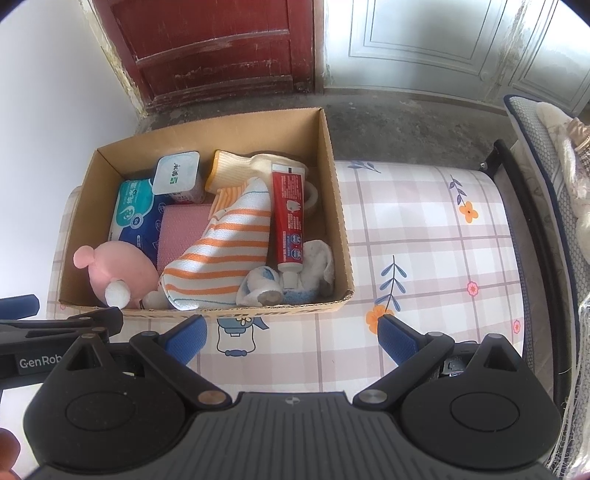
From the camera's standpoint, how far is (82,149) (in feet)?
2.30

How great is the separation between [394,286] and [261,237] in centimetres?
17.1

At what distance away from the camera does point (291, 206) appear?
1.031 ft

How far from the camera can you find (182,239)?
0.32 m

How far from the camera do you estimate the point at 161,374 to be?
2.48 inches

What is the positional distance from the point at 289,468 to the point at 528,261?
2.112 feet

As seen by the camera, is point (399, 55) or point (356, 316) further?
point (399, 55)

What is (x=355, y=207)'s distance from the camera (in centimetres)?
36.0

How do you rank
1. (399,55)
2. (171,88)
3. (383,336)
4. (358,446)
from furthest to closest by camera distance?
(171,88), (399,55), (383,336), (358,446)

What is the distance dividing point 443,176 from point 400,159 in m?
0.59

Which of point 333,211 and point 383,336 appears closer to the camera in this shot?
point 383,336

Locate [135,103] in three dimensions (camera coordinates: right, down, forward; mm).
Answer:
(-714, -671, 973)

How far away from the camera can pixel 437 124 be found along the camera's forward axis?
96.4 centimetres

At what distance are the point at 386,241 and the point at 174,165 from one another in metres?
0.29

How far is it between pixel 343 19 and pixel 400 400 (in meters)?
1.09

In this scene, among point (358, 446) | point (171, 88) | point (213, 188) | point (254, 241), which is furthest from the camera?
point (171, 88)

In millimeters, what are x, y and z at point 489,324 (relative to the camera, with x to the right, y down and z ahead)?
(269, 98, 298)

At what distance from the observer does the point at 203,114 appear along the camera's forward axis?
3.390ft

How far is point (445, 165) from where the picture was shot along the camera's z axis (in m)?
0.89

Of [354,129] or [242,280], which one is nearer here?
[242,280]

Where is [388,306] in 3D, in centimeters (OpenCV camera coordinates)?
(11.5, 6.5, 31.4)

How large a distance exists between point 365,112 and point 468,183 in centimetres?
77.1

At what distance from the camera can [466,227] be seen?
0.34m
